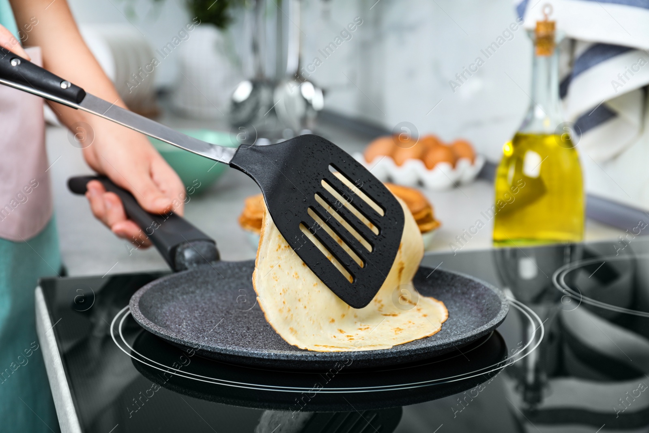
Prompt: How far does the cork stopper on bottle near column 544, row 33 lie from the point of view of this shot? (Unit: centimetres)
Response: Maybe 90.7 centimetres.

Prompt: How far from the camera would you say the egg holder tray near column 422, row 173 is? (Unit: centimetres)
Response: Its depth is about 120.3 centimetres.

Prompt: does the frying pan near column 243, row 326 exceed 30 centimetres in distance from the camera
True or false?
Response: True

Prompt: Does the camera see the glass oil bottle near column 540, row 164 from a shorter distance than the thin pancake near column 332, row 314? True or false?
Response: False

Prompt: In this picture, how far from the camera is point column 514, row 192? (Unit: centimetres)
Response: The depth is 92.2 centimetres.

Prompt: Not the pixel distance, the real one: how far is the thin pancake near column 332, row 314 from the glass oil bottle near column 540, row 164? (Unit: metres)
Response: About 0.334 metres, straight-line.

